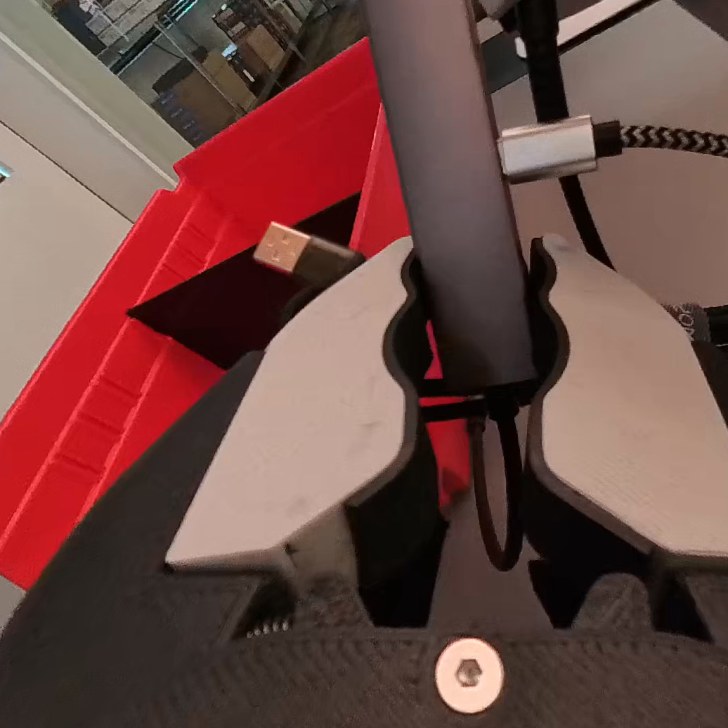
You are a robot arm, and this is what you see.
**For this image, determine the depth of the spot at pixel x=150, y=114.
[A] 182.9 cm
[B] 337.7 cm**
B

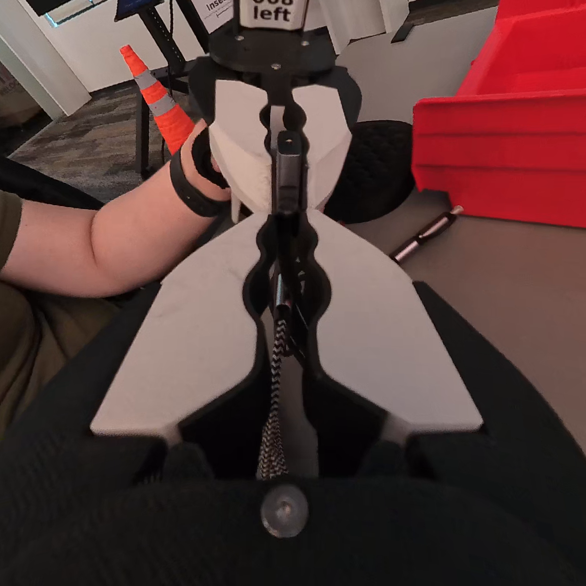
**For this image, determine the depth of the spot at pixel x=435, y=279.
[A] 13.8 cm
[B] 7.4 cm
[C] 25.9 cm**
C

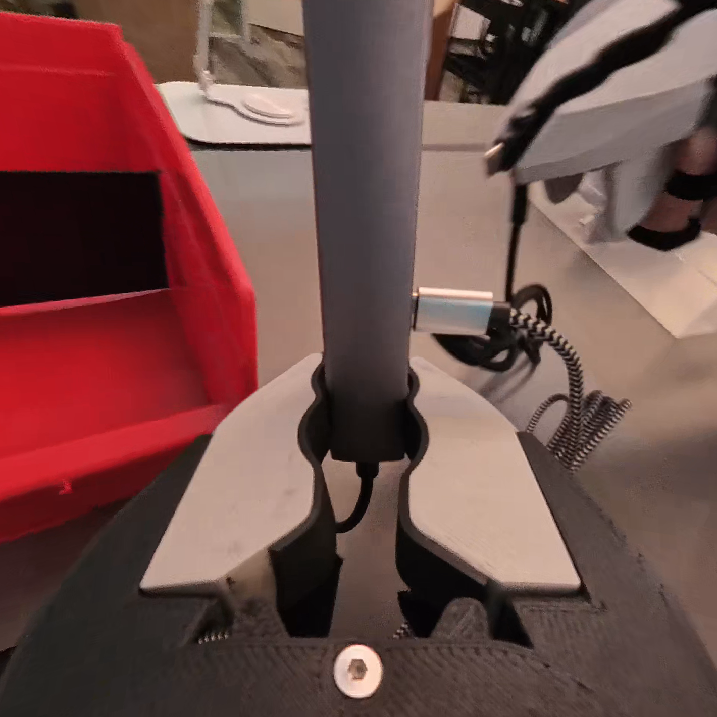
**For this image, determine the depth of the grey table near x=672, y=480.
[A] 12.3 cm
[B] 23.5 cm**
B

